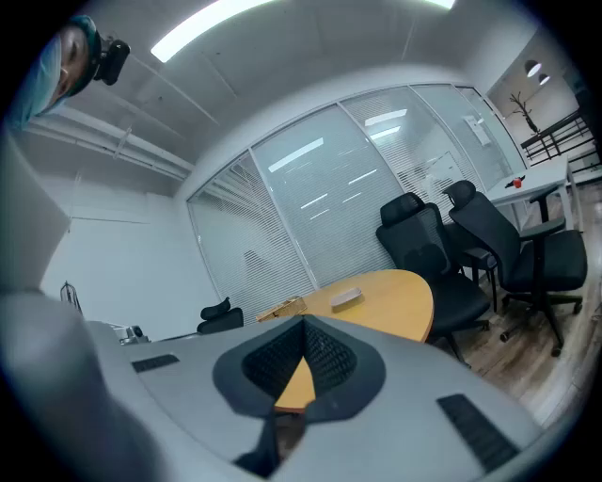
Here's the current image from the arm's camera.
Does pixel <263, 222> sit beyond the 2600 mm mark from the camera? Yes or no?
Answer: no
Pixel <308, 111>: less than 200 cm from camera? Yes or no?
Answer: yes
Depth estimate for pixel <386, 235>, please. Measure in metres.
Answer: 1.063 m
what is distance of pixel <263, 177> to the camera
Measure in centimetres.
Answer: 132.5 cm
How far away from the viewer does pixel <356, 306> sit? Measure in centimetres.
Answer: 61.2 cm
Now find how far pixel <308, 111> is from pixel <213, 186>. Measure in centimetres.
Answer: 138.6 cm
